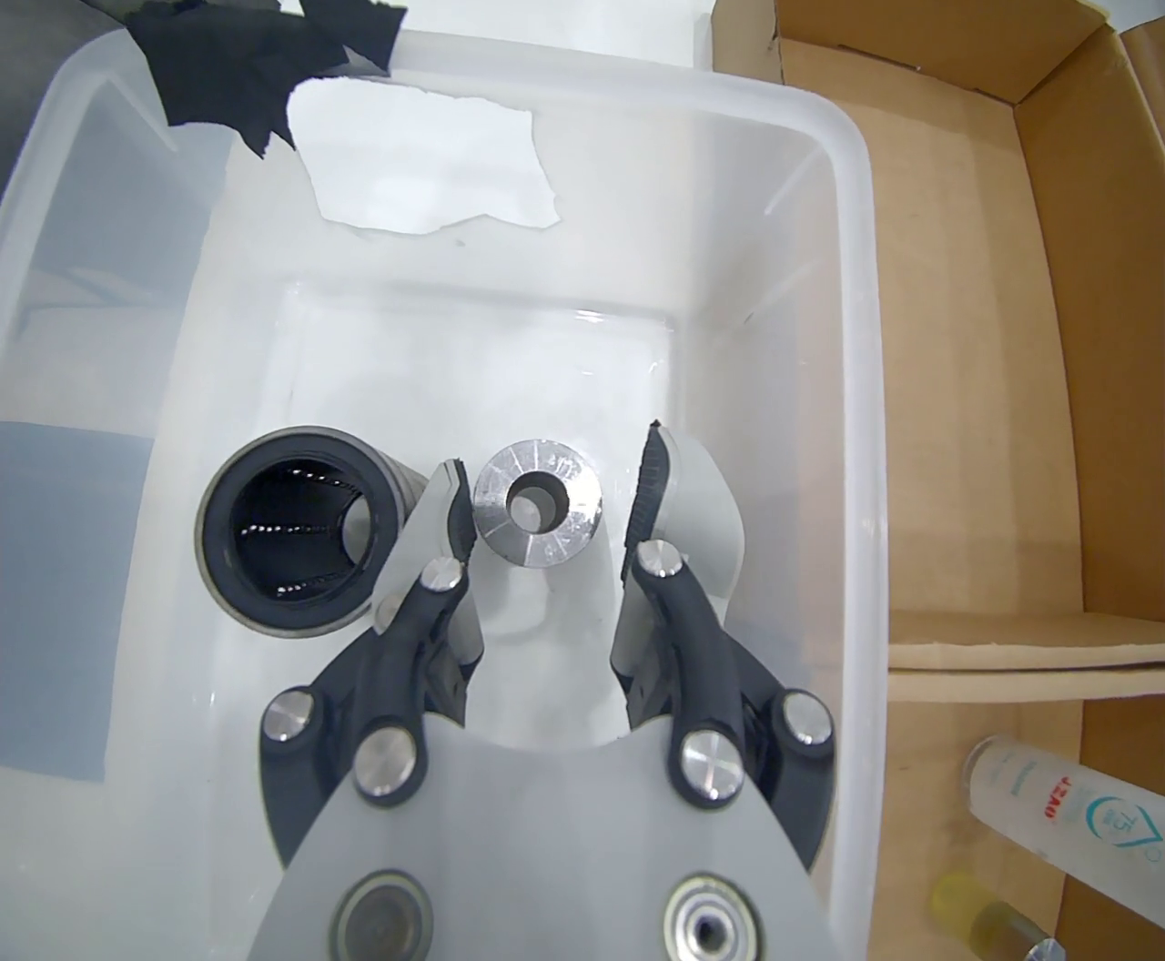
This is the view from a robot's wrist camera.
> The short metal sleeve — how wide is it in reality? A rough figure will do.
4 cm.
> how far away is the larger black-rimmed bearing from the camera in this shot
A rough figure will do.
13 cm.
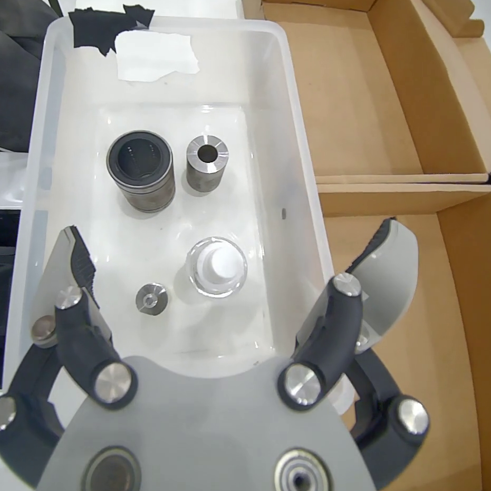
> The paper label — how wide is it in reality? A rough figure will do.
5 cm.
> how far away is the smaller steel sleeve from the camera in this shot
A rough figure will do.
22 cm.
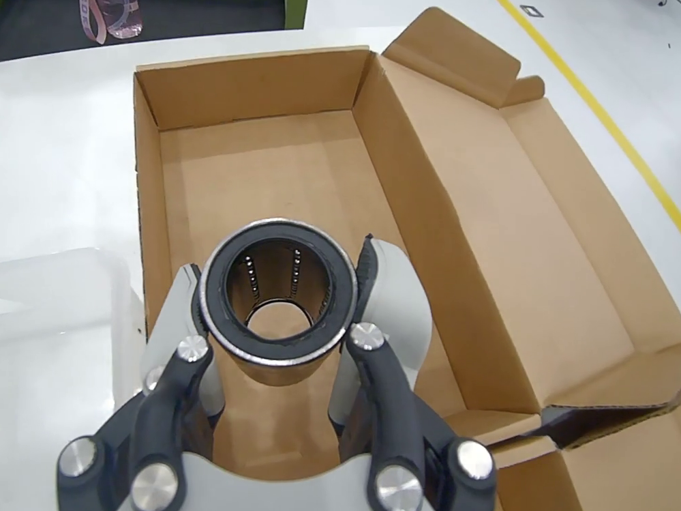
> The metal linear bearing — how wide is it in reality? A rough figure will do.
5 cm.
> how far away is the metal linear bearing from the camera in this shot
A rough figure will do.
10 cm.
